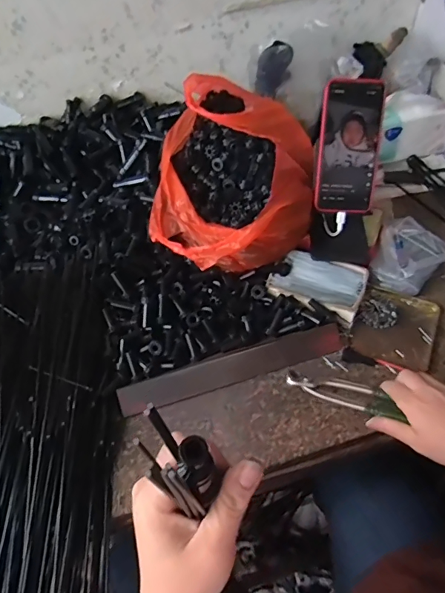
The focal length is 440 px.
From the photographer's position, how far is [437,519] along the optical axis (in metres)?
0.618

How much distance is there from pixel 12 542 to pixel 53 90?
2.295ft

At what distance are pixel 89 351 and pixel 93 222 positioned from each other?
0.696 feet

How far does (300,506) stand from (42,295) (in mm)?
881

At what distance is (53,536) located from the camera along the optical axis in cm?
42.4

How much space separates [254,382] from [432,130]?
0.538 m

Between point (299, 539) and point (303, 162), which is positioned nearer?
point (303, 162)

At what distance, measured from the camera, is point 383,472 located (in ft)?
2.116

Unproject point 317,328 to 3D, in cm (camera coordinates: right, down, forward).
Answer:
(12.4, 4.2, 57.7)

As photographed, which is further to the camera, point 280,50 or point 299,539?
point 299,539

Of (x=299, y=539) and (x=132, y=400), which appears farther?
(x=299, y=539)

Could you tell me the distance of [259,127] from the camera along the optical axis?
0.637 meters

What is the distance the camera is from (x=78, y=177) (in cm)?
74.9

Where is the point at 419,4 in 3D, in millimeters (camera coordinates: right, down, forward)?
(372, -551, 828)

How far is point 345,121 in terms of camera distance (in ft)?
1.847

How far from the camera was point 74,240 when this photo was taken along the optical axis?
643 mm

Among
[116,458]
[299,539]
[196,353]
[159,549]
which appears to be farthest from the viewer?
[299,539]

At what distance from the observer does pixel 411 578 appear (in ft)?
1.734

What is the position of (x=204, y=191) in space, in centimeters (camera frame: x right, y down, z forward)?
(-2.6, -14.9, 62.1)

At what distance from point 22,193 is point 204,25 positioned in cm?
42.4

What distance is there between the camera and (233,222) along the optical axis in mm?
594

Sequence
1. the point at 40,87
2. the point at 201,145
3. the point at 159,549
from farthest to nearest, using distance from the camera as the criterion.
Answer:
the point at 40,87 → the point at 201,145 → the point at 159,549

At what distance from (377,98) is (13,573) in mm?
652
